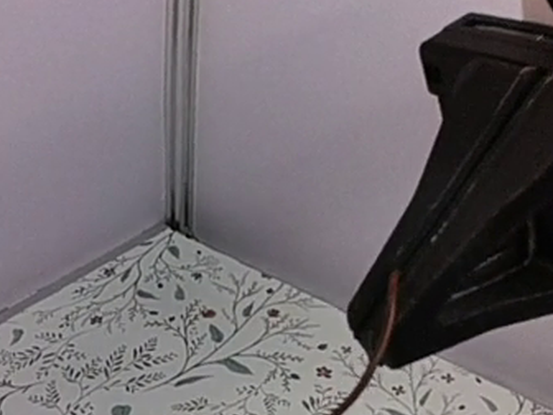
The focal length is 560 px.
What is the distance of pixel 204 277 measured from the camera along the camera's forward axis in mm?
680

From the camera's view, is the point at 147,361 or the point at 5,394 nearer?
the point at 5,394

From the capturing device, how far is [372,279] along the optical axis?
127 mm

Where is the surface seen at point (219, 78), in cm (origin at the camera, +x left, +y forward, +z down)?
(7.2, 71.1, -16.7)

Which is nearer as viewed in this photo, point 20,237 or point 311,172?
point 20,237

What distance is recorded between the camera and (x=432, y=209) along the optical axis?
4.98 inches

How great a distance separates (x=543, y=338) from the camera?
1.871ft

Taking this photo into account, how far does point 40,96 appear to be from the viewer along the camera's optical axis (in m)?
0.57

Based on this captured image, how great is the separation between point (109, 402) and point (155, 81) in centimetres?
41.3

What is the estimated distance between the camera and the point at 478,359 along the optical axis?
0.61 m

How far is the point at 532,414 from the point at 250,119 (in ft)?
1.57

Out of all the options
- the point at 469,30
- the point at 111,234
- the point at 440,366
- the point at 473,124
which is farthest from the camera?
the point at 111,234

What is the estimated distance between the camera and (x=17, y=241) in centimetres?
60.2

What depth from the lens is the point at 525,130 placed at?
123 millimetres

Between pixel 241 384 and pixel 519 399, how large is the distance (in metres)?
0.30

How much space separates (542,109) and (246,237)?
673 millimetres

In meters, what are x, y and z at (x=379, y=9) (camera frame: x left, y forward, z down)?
(-0.107, 0.558, -0.208)
